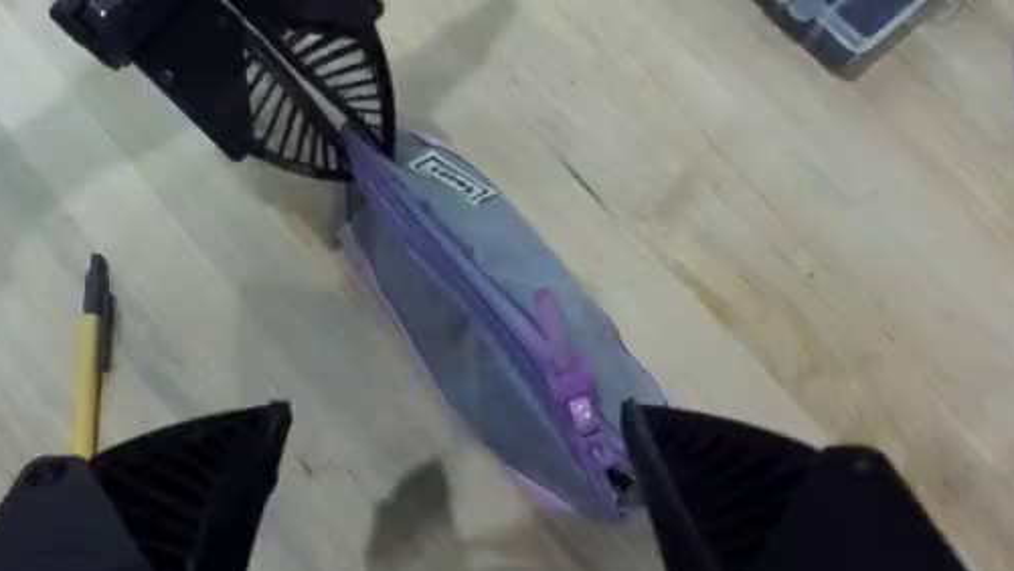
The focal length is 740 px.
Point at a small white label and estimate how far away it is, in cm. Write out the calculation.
Location: (430, 165)
Endpoints: (420, 158), (488, 198)
Apparent size = √((488 − 420)² + (198 − 158)²) = 79 px
Real size ≈ 3.7 cm
Depth = focal length × real size ÷ apparent size = 740 × 3.7 ÷ 79 = 34.7 cm
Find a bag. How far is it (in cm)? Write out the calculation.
Location: (533, 367)
Endpoints: (346, 147), (633, 483)
Apparent size = √((633 − 346)² + (483 − 147)²) = 442 px
Real size ≈ 18.5 cm
Depth = focal length × real size ÷ apparent size = 740 × 18.5 ÷ 442 = 31.0 cm
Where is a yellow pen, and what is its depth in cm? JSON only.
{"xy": [98, 300], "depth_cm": 40.9}
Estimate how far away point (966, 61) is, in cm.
38.7
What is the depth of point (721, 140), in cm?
39.3
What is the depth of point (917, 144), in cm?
38.3
